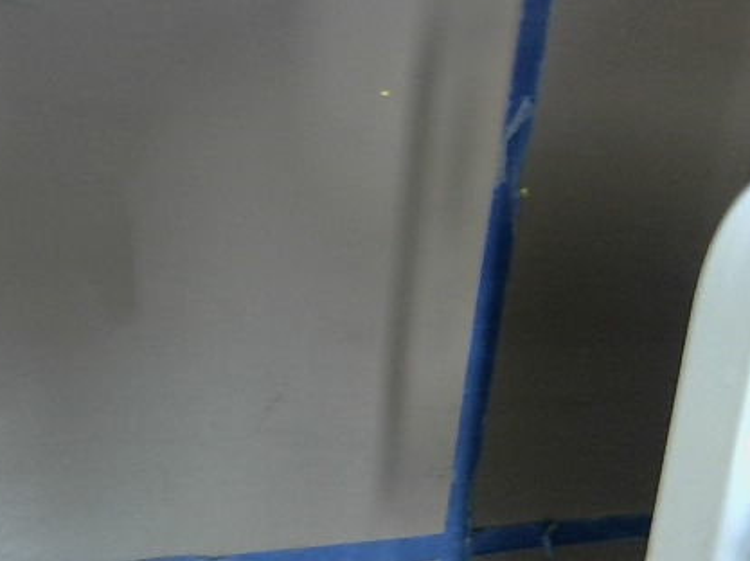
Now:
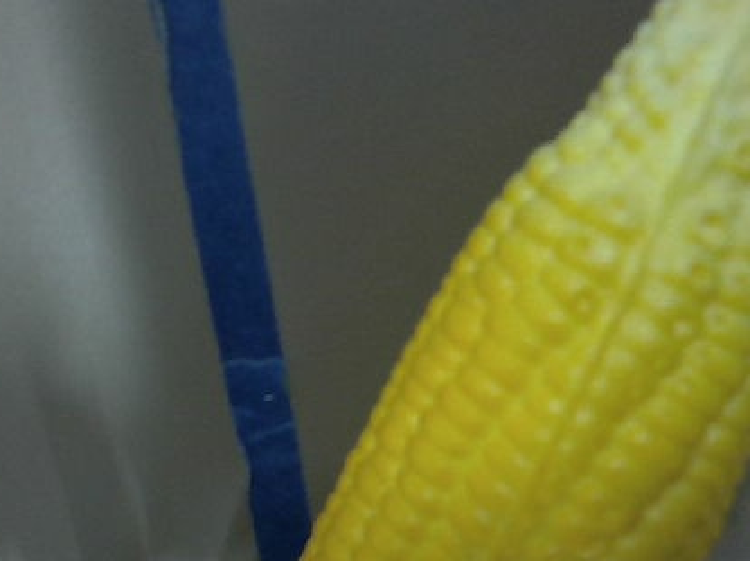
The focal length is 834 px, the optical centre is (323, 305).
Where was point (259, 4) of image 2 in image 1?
out of view
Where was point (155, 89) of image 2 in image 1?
out of view
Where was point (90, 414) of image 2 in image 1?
out of view
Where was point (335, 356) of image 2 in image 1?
out of view
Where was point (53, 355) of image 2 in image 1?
out of view
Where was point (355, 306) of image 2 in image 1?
out of view
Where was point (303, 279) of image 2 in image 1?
out of view
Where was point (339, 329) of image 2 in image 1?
out of view
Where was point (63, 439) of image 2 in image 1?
out of view
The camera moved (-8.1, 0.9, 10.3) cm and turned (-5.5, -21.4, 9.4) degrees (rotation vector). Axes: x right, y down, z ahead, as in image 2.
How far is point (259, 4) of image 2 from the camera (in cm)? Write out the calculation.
Same point in image 1: out of view, so can't triangulate
Depth ~ 12.3 cm
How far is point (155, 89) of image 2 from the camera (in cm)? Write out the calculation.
Same point in image 1: out of view, so can't triangulate
Depth ~ 12.6 cm
